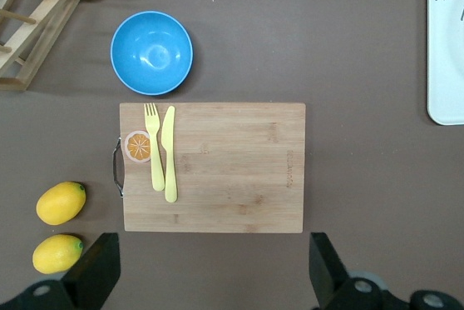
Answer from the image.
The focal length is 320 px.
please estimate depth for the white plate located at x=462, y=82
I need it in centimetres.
About 56.6 centimetres.

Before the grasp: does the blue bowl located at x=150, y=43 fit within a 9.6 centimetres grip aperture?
No.

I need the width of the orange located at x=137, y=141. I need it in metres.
About 0.045 metres.

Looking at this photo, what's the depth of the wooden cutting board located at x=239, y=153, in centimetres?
About 57.3 centimetres.

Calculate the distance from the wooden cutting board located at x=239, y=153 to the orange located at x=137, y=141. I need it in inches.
About 7.2 inches.

